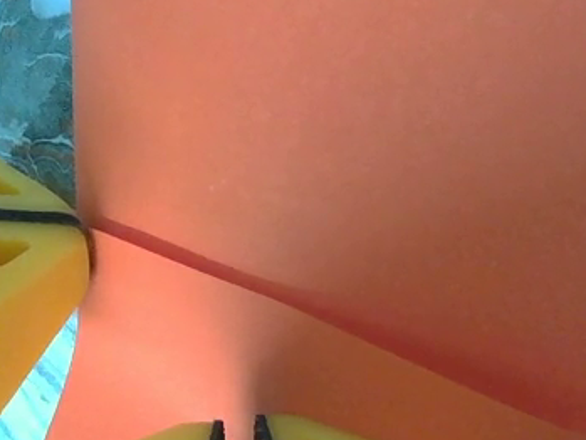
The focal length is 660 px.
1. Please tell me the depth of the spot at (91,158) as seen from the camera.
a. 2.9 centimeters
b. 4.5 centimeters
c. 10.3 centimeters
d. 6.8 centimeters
c
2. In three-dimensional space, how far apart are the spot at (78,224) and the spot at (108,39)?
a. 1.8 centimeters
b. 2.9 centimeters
b
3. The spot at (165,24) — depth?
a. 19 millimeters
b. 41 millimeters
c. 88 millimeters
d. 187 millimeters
c
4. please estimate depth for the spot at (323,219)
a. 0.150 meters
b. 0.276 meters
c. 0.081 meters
c
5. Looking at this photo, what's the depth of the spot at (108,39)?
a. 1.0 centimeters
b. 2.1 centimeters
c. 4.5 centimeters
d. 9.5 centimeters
d
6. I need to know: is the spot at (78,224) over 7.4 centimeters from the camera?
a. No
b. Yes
b
